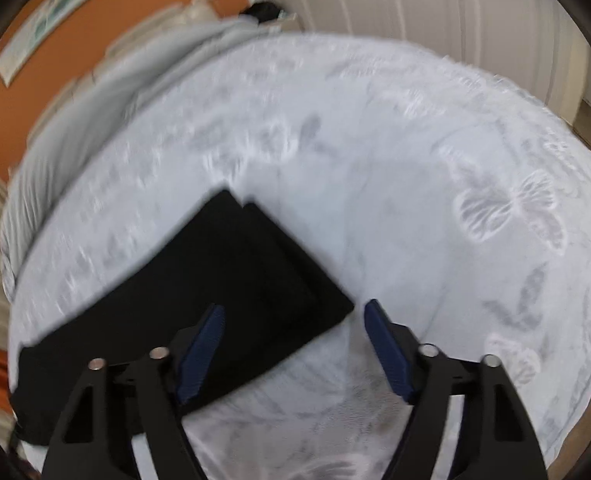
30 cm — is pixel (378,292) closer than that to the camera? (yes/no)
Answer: Yes
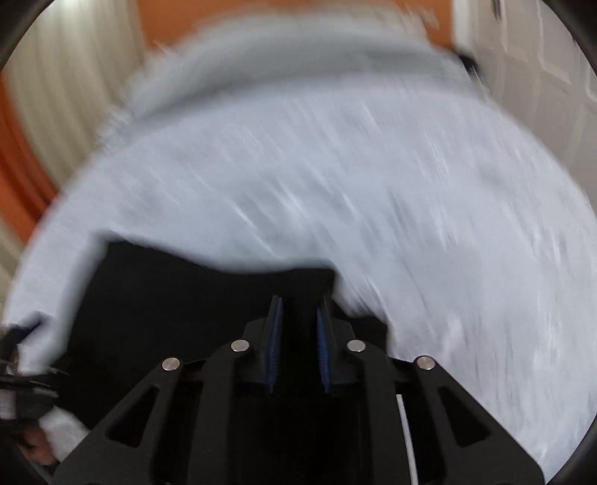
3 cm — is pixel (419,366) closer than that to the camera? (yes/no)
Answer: No
